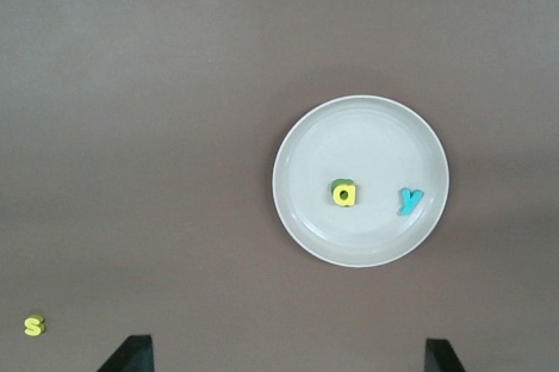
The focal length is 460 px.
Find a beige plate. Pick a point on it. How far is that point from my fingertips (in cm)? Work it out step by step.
Where the fingertips would meet: at (293, 348), depth ≈ 16.4 cm
Beige plate: at (351, 241), depth ≈ 55.2 cm
Forward = object depth − fingertip depth = 55.2 − 16.4 = 38.8 cm
Right of the fingertips ≈ 4.3 cm
Down from the fingertips ≈ 1.3 cm
Total distance = √(forward² + right² + down²) = √(38.8² + 4.3² + 1.3²) = 39.1 cm
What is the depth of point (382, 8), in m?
0.501
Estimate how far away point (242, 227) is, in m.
0.554
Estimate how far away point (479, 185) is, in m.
0.545
